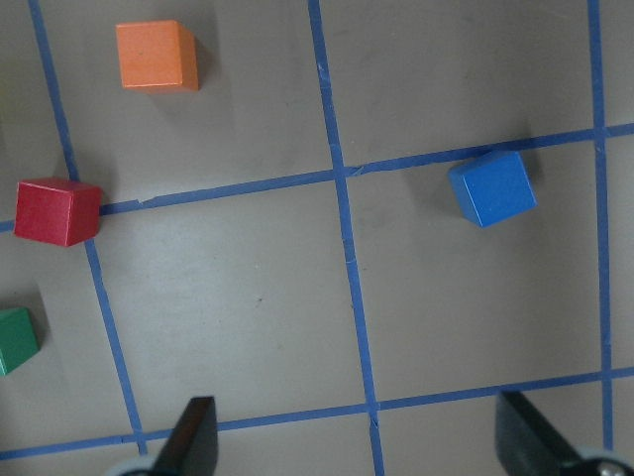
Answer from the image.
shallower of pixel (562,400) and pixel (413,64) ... pixel (413,64)
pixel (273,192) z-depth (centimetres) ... 43.1
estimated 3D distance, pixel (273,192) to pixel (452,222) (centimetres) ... 17.1
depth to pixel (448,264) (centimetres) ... 44.2
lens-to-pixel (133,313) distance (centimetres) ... 45.7
